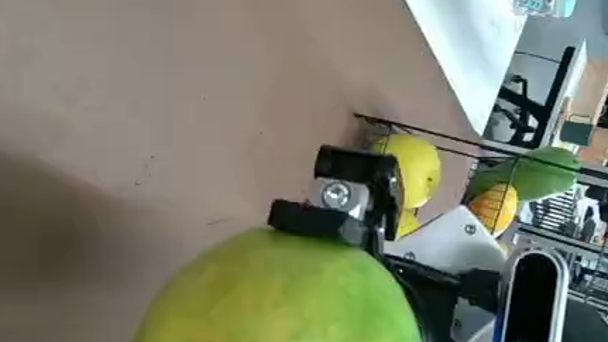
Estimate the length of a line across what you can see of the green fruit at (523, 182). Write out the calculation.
Physical span ≈ 6.4 cm
Edge pixels: (516, 157), (529, 199)
Apparent span = √((529 - 516)² + (199 - 157)²) = 44 px
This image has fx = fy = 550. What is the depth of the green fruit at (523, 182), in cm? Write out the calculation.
Depth = focal length · physical span / apparent span = 550 · 6.4 / 44 = 80.0 cm
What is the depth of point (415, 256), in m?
0.347
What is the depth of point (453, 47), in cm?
101.8
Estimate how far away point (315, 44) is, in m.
0.671
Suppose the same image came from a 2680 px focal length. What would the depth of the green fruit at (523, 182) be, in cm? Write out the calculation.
Depth = focal length · physical span / apparent span = 2680 · 6.4 / 44 = 389.8 cm
